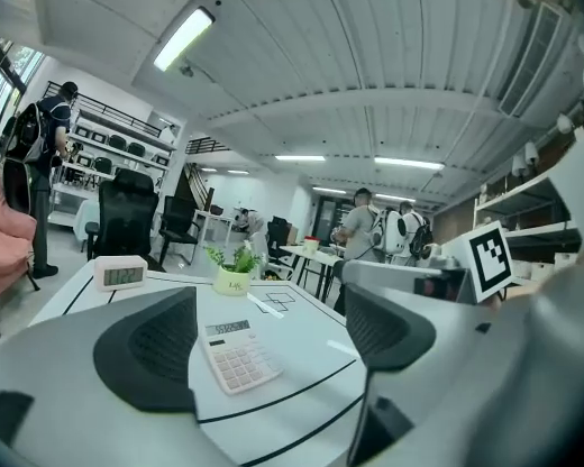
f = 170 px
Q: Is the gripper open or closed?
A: The gripper is open.
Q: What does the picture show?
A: A gripper reaches over a white table holding a calculator, a potted plant and a digital clock in a busy workshop-like room.
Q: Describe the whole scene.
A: A white table with black lines holds a small digital clock, a potted plant and a pale calculator, with the gripper's two fingers in front. Behind it is a bright room with black office chairs, shelves and ceiling lights. Several people are standing around, some wearing backpacks.
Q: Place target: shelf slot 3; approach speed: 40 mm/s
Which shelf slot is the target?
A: Shelf slot 3
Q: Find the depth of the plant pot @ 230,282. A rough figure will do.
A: Roughly 0.5 meters
